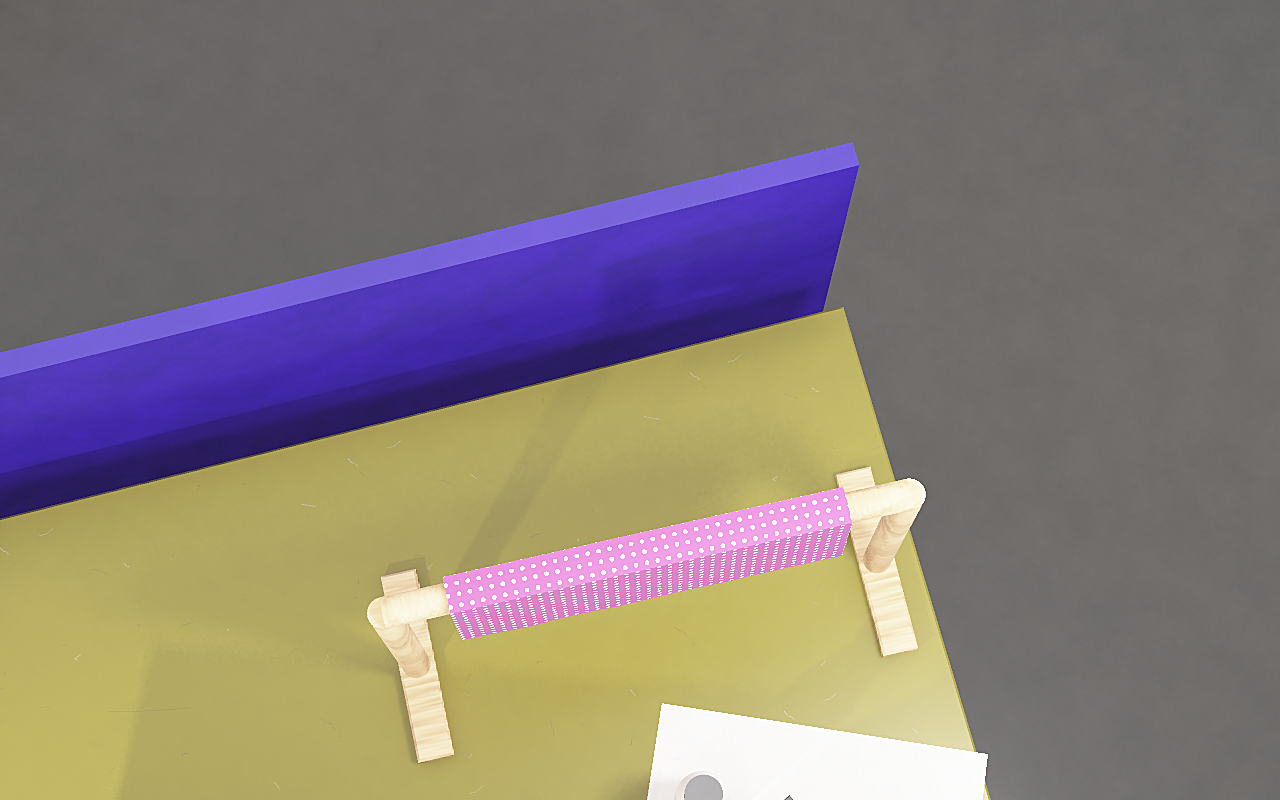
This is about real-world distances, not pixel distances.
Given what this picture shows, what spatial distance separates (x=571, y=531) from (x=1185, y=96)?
52.76 inches

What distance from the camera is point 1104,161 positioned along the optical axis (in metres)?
2.882

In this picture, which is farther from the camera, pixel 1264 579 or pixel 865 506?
pixel 1264 579

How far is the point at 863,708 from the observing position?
1883 millimetres

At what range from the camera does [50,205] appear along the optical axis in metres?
2.871

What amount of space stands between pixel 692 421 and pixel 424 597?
393 mm

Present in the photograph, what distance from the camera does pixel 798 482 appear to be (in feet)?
6.345

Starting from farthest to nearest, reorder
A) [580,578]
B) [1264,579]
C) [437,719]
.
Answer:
1. [1264,579]
2. [437,719]
3. [580,578]

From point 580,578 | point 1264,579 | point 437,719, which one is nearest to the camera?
point 580,578

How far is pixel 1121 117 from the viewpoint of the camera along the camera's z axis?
2.898 meters

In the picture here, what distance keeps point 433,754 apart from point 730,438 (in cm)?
36.8

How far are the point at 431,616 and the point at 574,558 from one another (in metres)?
0.112

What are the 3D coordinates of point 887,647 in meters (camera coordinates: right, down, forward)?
(0.207, 0.207, 1.884)

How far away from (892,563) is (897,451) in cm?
88.8

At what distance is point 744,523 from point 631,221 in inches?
11.01

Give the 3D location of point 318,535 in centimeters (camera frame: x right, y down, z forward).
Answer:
(-27.4, 11.5, 192.3)

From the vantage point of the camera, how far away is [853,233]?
2857 mm

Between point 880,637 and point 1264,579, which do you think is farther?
point 1264,579

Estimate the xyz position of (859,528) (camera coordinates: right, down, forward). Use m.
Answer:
(0.186, 0.109, 1.911)

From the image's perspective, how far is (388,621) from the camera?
5.361 feet

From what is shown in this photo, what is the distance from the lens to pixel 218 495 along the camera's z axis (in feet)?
6.341

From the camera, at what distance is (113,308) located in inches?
111.58

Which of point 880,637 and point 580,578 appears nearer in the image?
point 580,578
